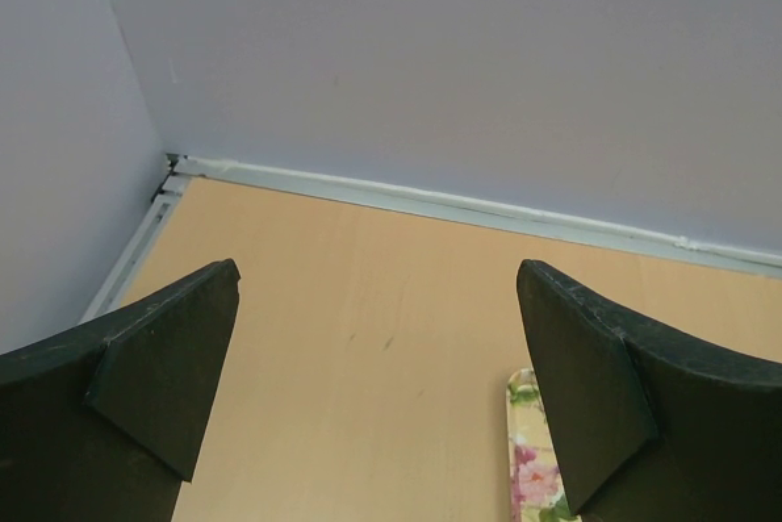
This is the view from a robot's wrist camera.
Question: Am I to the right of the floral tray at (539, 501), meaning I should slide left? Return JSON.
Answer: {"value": false}

